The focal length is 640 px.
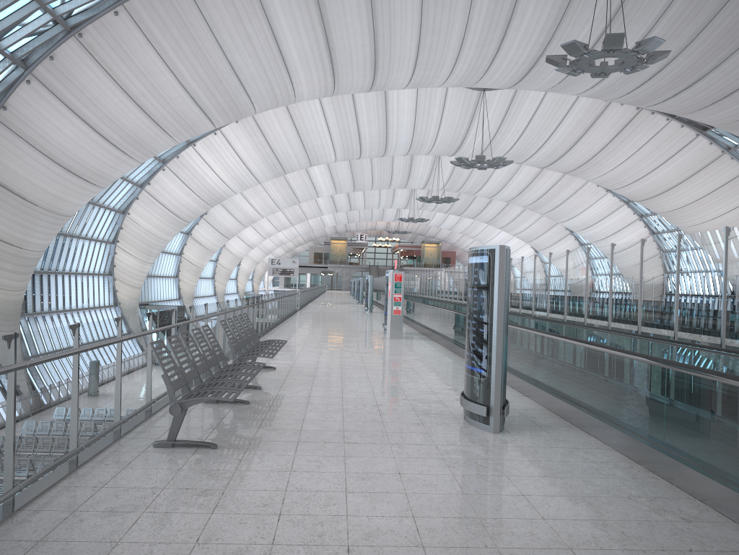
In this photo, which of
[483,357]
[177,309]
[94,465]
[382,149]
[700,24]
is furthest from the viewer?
[382,149]

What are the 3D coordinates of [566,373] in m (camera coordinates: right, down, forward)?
(2.31, 1.13, 7.48)

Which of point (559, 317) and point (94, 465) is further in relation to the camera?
point (559, 317)

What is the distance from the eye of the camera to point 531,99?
4224 cm

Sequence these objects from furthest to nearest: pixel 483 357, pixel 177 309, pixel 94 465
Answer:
pixel 177 309 → pixel 483 357 → pixel 94 465

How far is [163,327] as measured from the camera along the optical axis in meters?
7.06

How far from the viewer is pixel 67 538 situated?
11.5ft

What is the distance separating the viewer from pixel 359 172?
207 feet

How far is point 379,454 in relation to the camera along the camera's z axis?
17.8 ft

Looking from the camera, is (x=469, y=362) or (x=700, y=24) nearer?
(x=469, y=362)

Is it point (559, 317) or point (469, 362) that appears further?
point (559, 317)

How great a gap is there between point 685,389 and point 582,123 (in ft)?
138

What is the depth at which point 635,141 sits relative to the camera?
146 ft

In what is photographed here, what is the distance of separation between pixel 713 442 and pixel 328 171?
5917cm

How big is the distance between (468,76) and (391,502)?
98.9 ft

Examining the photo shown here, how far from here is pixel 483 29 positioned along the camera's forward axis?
89.2 ft

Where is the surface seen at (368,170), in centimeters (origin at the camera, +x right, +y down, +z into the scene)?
(-11, -1052, 6284)

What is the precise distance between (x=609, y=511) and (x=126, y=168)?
30605mm

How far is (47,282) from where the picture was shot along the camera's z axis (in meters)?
35.4

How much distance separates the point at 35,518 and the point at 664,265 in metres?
7.54

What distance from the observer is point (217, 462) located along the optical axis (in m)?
5.03

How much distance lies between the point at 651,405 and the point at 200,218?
59.6 m

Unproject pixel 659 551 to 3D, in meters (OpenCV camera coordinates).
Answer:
(1.64, 1.54, 3.61)
